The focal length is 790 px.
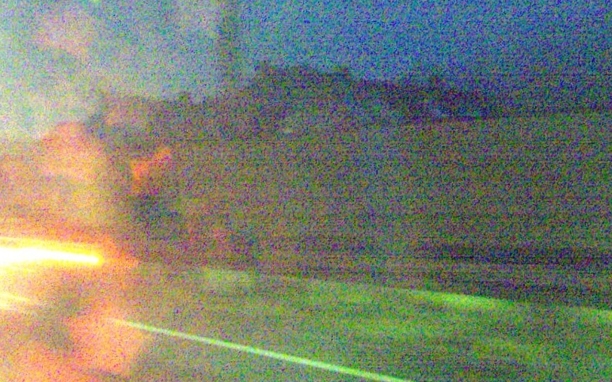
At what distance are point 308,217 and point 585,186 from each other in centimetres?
411

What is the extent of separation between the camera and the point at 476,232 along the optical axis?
8.15 meters

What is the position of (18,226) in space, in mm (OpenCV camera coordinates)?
(-2314, 281, 6973)

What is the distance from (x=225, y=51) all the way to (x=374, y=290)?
11.9m

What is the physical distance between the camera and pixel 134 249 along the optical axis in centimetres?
778

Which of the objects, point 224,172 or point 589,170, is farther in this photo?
point 224,172

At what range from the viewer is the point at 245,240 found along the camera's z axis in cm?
1110

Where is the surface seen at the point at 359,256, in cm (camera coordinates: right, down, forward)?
(55, 65, 799)

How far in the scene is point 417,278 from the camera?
24.3ft

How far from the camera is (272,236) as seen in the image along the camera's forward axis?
10.6 m

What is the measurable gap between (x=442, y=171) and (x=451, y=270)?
5.59ft

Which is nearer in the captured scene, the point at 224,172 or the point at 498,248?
the point at 498,248

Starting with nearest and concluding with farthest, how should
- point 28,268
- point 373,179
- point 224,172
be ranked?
point 28,268
point 373,179
point 224,172

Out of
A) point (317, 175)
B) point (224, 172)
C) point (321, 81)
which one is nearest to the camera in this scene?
point (317, 175)

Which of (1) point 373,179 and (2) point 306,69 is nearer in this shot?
(1) point 373,179

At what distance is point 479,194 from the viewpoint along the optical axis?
8.09m

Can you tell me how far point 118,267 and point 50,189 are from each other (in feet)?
2.85

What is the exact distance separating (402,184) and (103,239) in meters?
3.28

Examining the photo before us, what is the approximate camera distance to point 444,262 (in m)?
8.38

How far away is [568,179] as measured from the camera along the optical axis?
7.24m

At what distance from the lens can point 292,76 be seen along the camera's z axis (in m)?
67.6

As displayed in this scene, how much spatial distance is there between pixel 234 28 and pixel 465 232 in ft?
42.2

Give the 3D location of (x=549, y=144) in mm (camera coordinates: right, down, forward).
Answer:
(2377, -441, 7450)
